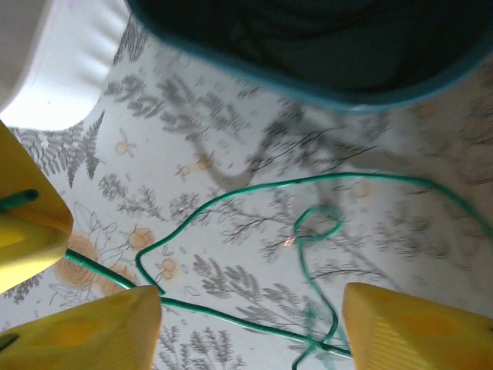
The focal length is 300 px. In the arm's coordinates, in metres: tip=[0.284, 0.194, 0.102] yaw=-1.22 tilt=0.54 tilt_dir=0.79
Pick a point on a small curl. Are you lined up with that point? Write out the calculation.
Small curl: at (320, 223)
Going straight down, the gripper lands at: (288, 250)
Error right in the image ≈ 0.019 m
Error up in the image ≈ 0.017 m
Image right, in the arm's axes = (cos(yaw), sin(yaw)) = (cos(-1.22), sin(-1.22)) = (0.344, -0.939)
Image up, in the arm's axes = (-sin(yaw), cos(yaw)) = (0.939, 0.344)
Move = error right × image right + error up × image up = 0.019 × (0.344, -0.939) + 0.017 × (0.939, 0.344) = (0.022, -0.012) m
New position = tip + move = (0.284, 0.194) + (0.022, -0.012) = (0.306, 0.182) m
Length of the move = √(0.022² + (-0.012)²) = 0.025 m
Lined up (within 0.02 m)? 0.025 ≥ 0.02, so no
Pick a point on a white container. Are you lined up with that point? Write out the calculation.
White container: at (54, 69)
Going straight down, the gripper lands at: (288, 250)
Error right in the image ≈ -0.117 m
Error up in the image ≈ 0.102 m
Image right, in the arm's axes = (cos(yaw), sin(yaw)) = (cos(-1.22), sin(-1.22)) = (0.344, -0.939)
Image up, in the arm's axes = (-sin(yaw), cos(yaw)) = (0.939, 0.344)
Move = error right × image right + error up × image up = -0.117 × (0.344, -0.939) + 0.102 × (0.939, 0.344) = (0.056, 0.145) m
New position = tip + move = (0.284, 0.194) + (0.056, 0.145) = (0.340, 0.339) m
Length of the move = √(0.056² + 0.145²) = 0.155 m
Lined up (within 0.02 m)? 0.155 ≥ 0.02, so no
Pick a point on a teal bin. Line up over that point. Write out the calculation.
Teal bin: at (339, 96)
Going straight down, the gripper lands at: (288, 250)
Error right in the image ≈ 0.029 m
Error up in the image ≈ 0.068 m
Image right, in the arm's axes = (cos(yaw), sin(yaw)) = (cos(-1.22), sin(-1.22)) = (0.344, -0.939)
Image up, in the arm's axes = (-sin(yaw), cos(yaw)) = (0.939, 0.344)
Move = error right × image right + error up × image up = 0.029 × (0.344, -0.939) + 0.068 × (0.939, 0.344) = (0.074, -0.004) m
New position = tip + move = (0.284, 0.194) + (0.074, -0.004) = (0.358, 0.190) m
Length of the move = √(0.074² + (-0.004)²) = 0.074 m
Lined up already (within 0.02 m)? 0.074 ≥ 0.02, so no
